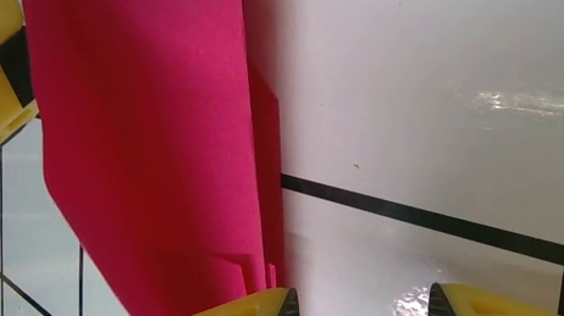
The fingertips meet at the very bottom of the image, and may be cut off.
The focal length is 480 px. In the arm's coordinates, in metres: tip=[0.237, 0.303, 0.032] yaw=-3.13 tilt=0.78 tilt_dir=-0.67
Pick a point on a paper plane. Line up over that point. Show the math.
Paper plane: pixel (148, 128)
Going straight down, the gripper lands at: (421, 283)
Error right in the picture ≈ -0.080 m
Error up in the picture ≈ 0.036 m
Picture right, in the arm's axes = (cos(yaw), sin(yaw)) = (cos(-3.13), sin(-3.13)) = (-1.000, -0.012)
Picture up, in the arm's axes = (-sin(yaw), cos(yaw)) = (0.012, -1.000)
Move = error right · picture right + error up · picture up = -0.080 · (-1.000, -0.012) + 0.036 · (0.012, -1.000) = (0.080, -0.035) m
Target = tip + move = (0.237, 0.303) + (0.080, -0.035) = (0.317, 0.268) m
Distance to move = √(0.080² + (-0.035)²) = 0.087 m
Already lined up (within 0.02 m)? 0.087 ≥ 0.02, so no
